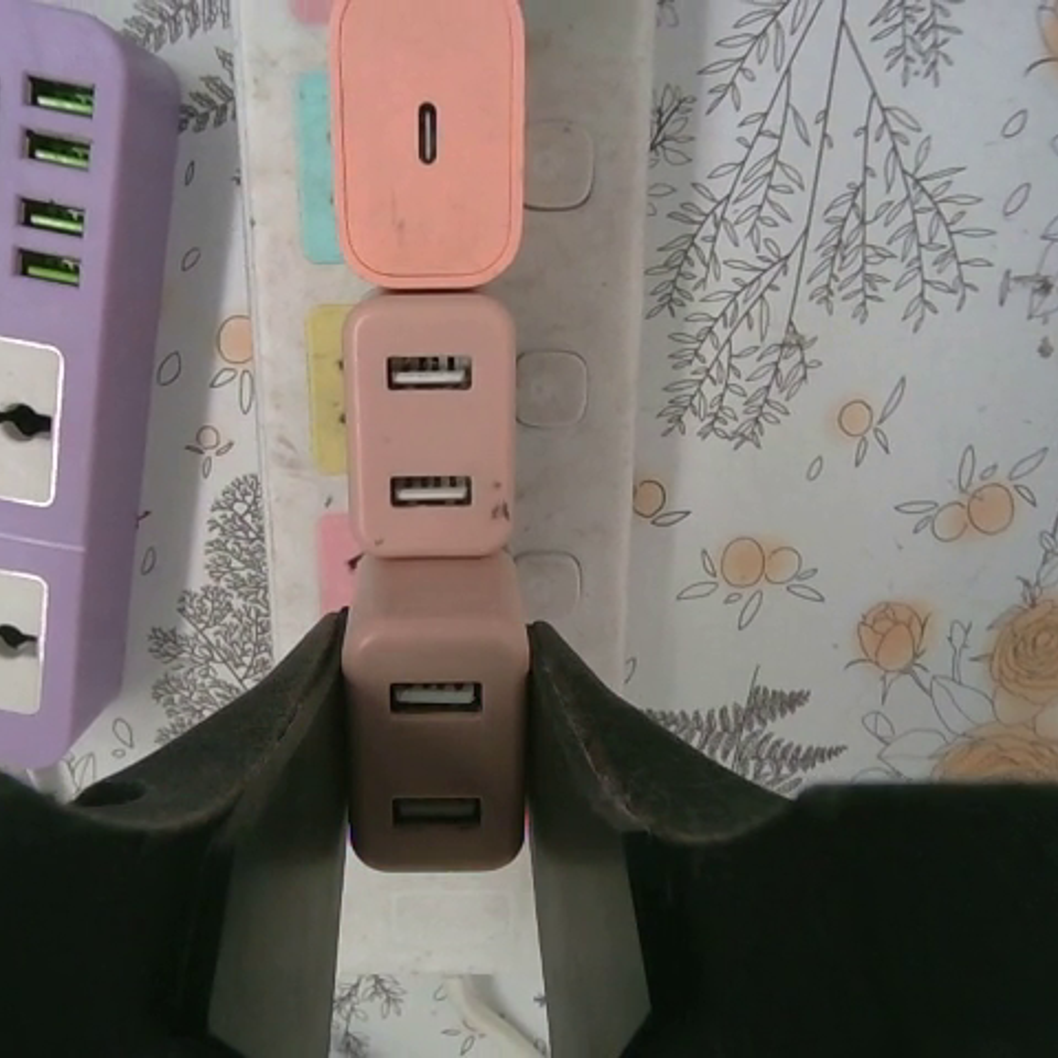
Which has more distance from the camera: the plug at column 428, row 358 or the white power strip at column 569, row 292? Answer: That's the white power strip.
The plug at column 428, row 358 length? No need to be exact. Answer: 3 centimetres or so.
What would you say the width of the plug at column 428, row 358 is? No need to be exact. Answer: Probably around 2 centimetres.
